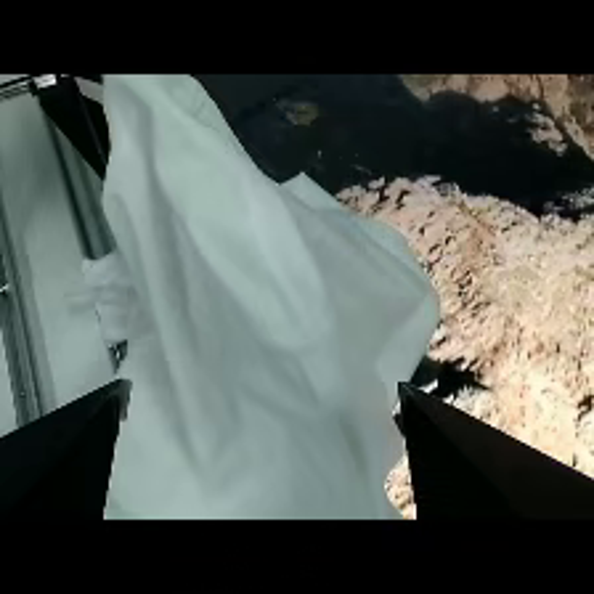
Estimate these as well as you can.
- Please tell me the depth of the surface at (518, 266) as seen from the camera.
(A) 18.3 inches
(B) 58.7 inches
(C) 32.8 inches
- A
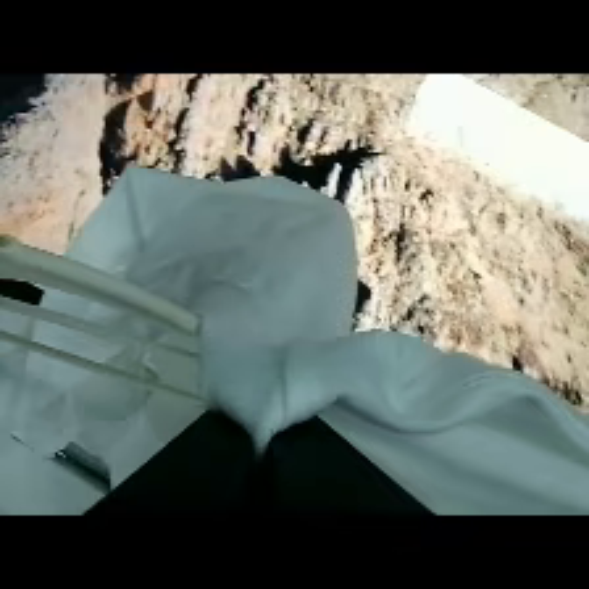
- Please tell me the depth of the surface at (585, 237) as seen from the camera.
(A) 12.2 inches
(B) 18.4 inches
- B
